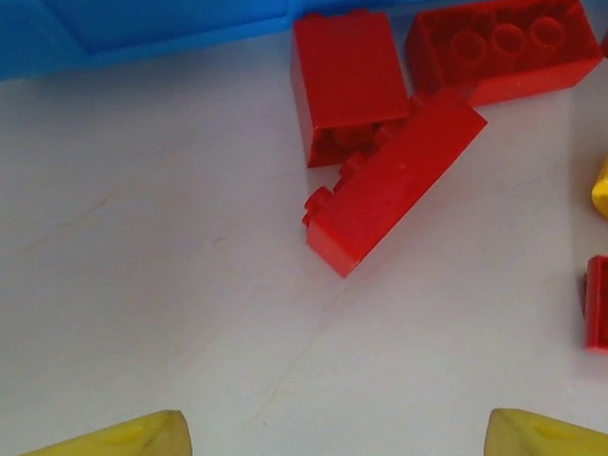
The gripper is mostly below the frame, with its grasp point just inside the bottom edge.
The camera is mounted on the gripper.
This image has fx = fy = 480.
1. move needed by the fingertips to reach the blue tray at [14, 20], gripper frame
The move is 8.3 centimeters to the left, 7.4 centimeters up and 6.7 centimeters forward.
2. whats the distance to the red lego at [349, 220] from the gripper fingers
It measures 6.6 centimeters.
